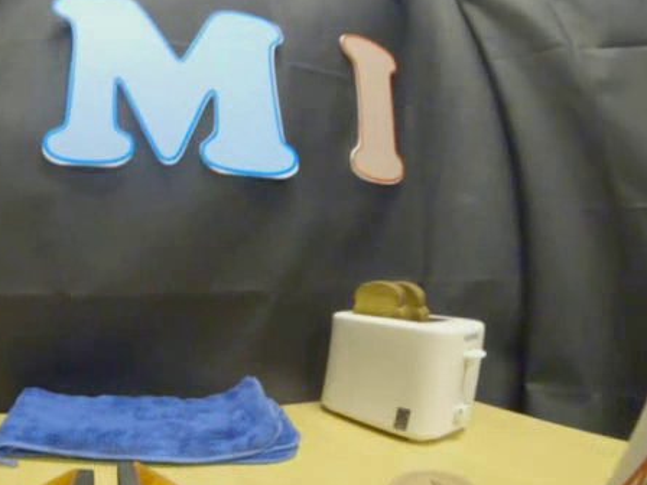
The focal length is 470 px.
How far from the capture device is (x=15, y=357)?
480 millimetres

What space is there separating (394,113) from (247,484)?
0.740 metres

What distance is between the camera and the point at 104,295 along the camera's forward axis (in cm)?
54.6

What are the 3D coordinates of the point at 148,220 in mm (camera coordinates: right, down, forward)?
(-232, -35, 582)

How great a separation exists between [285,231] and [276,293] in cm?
10.6

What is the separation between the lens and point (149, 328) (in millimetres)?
583

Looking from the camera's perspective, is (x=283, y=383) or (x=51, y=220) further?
(x=283, y=383)

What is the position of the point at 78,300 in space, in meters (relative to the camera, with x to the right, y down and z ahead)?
(-0.311, 0.087, 0.527)

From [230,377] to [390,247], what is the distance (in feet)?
1.224

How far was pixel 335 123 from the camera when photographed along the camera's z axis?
78.0 cm

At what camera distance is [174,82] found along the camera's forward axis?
0.617m

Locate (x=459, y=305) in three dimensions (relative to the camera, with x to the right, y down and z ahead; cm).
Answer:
(30.0, 13.5, 94.5)

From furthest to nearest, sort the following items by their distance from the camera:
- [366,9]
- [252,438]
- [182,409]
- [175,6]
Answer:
[366,9], [175,6], [182,409], [252,438]

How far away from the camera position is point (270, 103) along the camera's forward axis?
2.318ft

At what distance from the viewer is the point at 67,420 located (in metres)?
0.449

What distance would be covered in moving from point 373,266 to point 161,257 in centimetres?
37.2

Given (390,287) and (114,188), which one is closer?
(114,188)

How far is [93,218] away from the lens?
0.540 metres

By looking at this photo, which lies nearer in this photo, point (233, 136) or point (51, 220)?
point (51, 220)

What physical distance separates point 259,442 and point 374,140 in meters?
0.588

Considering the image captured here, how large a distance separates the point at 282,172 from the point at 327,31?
353mm

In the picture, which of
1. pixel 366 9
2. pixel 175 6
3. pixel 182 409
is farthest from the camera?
pixel 366 9

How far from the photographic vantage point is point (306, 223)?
0.728m
